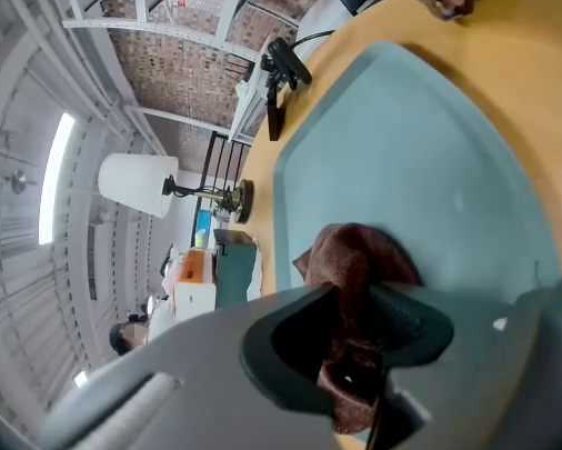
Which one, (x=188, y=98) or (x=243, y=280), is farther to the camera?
(x=188, y=98)

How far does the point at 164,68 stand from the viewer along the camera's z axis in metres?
1.202

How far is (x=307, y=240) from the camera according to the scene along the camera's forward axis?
0.202 meters

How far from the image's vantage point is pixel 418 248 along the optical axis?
0.298ft

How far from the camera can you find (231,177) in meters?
3.214

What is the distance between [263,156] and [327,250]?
0.343 metres

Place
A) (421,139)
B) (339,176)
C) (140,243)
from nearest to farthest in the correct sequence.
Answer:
(421,139)
(339,176)
(140,243)

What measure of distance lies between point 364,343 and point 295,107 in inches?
13.64

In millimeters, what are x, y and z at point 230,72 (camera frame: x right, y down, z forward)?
(-565, -1594, 1321)

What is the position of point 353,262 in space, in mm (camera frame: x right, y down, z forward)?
(49, 27, 109)

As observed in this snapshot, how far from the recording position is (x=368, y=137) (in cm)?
12.9

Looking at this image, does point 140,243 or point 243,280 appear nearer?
point 243,280

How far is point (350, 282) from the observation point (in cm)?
10.8

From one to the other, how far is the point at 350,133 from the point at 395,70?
0.255ft

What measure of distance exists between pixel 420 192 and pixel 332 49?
274 millimetres

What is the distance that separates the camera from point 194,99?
1777mm

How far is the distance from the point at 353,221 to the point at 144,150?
187.46 inches

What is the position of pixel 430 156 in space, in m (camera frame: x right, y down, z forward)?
(0.100, -0.043, 0.082)

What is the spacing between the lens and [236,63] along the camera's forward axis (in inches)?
44.68

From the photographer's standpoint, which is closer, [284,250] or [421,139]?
[421,139]

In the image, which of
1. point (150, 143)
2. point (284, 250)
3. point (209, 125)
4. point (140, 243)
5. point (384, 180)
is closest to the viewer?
point (384, 180)

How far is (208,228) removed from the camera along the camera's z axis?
5.866 ft

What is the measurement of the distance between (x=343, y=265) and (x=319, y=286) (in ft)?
0.072
